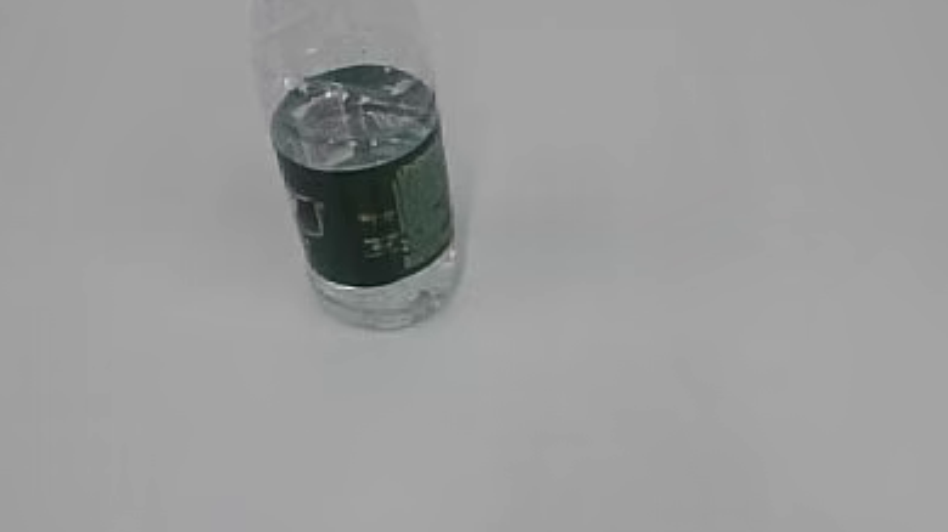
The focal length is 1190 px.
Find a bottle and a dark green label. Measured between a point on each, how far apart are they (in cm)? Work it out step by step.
Bottle: at (346, 81), depth ≈ 38.4 cm
Dark green label: at (377, 224), depth ≈ 41.0 cm
Gap across the image ≈ 4.2 cm
Depth gap = 41.0 - 38.4 = 2.6 cm
Straight-line distance = sqrt(gap across the image^2 + depth gap^2) = sqrt(4.2^2 + 2.6^2) = 4.9 cm
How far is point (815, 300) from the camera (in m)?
0.472
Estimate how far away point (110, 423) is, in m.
0.415
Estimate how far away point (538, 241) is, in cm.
48.6
